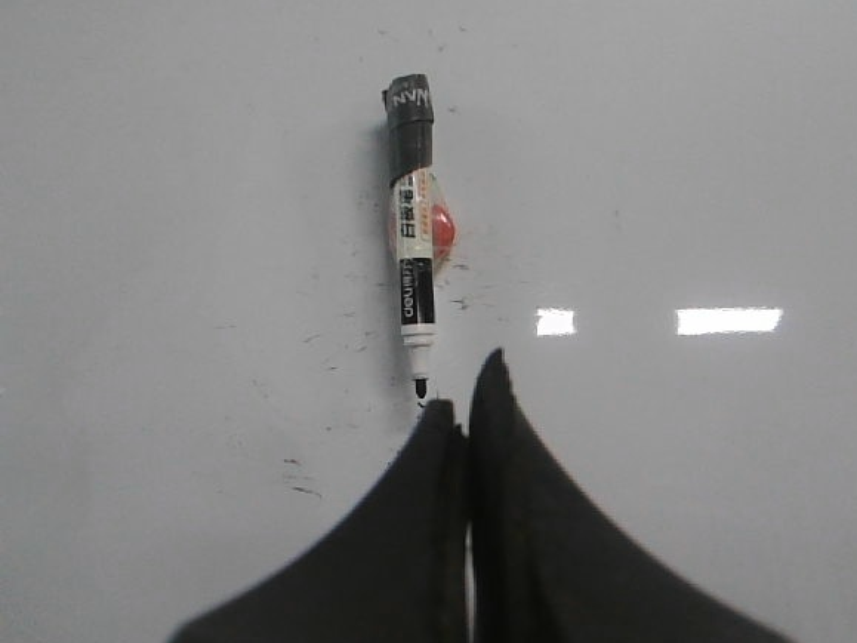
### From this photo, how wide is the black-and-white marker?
1.6 centimetres wide.

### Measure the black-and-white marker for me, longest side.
About 12.9 centimetres, I think.

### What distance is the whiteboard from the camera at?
33.9 centimetres.

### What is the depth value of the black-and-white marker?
It's roughly 30.7 centimetres from the lens.

